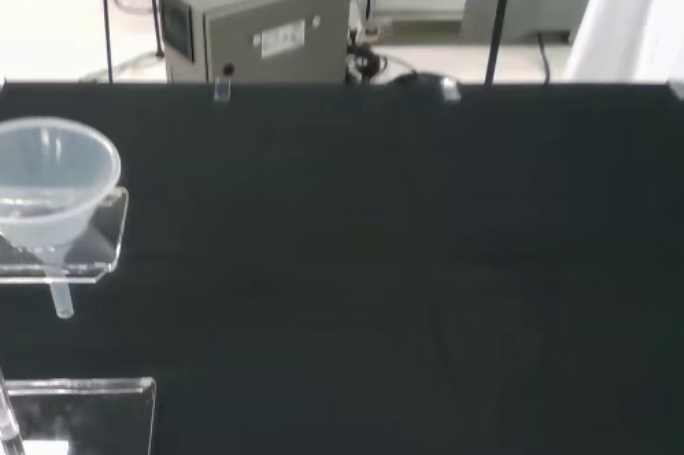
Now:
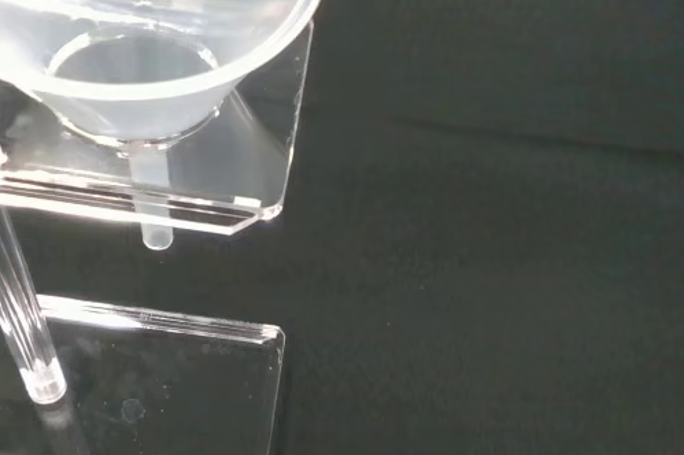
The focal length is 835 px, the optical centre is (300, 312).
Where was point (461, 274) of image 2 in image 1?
[266, 336]
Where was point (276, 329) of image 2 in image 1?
[150, 379]
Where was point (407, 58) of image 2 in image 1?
[226, 216]
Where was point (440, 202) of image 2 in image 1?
[251, 296]
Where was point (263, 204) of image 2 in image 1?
[107, 263]
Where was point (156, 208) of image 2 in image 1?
[58, 274]
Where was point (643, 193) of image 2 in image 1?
[378, 276]
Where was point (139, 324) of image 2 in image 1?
[63, 390]
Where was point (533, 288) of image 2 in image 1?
[312, 338]
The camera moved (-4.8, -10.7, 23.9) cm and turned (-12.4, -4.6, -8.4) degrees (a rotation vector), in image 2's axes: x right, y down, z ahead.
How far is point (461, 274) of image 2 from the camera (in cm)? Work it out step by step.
Match in image 1: (266, 336)
Lens distortion: small
With the camera's turn undone = (266, 336) rotated by (12.4, 4.6, 8.4) degrees = (343, 154)
Shift in y = 154 − 274 = -120 px
Pixels from centre = 154 − 312 = -158 px
Depth = (focal length × move down − pixels from centre × move ahead) ÷ shift = (835 × (-10.7) − (-158) × 23.9) ÷ (-120) = (-8934.5 − (-3776.2)) ÷ (-120) = -5158.3 ÷ (-120) = 43.0 cm
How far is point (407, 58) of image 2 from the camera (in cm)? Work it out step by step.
Match in image 1: (226, 216)
Lens distortion: small
With the camera's turn undone = (226, 216) rotated by (12.4, 4.6, 8.4) degrees = (320, 21)
Shift in x = 320 − 407 = -87 px
Pixels from centre = 320 − 300 = 20 px
Depth = (focal length × move right − pixels from centre × move ahead) ÷ shift = (835 × (-4.8) − 20 × 23.9) ÷ (-87) = (-4008 − 478) ÷ (-87) = -4486 ÷ (-87) = 51.6 cm
